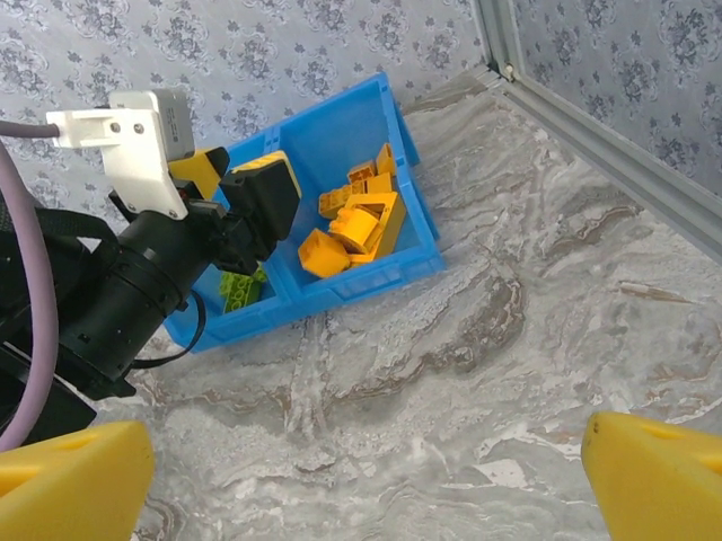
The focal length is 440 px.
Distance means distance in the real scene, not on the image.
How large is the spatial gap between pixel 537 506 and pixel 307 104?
55.7 centimetres

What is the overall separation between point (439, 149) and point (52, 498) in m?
0.556

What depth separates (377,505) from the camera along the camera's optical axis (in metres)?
0.350

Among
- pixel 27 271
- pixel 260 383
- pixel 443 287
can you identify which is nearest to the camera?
pixel 27 271

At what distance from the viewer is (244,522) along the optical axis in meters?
0.389

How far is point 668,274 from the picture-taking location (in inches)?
13.99

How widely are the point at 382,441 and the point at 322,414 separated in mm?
70

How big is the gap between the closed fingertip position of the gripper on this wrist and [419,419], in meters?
0.300

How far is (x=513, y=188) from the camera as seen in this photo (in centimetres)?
47.7

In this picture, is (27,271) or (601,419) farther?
(27,271)

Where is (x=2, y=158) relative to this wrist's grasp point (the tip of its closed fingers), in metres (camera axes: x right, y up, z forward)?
(-0.170, 0.088, 0.111)

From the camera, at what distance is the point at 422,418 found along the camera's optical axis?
14.76 inches

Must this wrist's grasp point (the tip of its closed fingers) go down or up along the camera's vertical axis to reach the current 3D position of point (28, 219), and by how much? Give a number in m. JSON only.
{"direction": "up", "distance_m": 0.060}

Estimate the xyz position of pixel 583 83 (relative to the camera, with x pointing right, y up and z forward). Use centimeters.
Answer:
(27.0, 22.9, 53.3)

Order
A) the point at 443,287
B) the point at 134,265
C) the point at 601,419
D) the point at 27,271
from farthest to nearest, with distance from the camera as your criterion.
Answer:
the point at 443,287 → the point at 134,265 → the point at 27,271 → the point at 601,419

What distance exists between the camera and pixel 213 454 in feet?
1.458

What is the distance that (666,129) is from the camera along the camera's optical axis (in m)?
0.443

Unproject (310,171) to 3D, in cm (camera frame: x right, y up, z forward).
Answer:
(-6.9, 13.2, 58.6)

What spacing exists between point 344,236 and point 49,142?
421 mm

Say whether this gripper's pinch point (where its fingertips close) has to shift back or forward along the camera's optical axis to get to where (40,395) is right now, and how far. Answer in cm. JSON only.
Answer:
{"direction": "forward", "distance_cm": 11.4}

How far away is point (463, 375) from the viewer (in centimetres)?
38.1

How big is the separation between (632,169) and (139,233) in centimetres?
44.5

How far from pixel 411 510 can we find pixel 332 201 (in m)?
0.359

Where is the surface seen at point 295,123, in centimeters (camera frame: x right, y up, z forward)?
(-8.3, 18.1, 53.9)

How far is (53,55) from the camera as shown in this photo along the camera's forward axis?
0.502m

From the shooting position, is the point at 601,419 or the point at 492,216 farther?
the point at 492,216
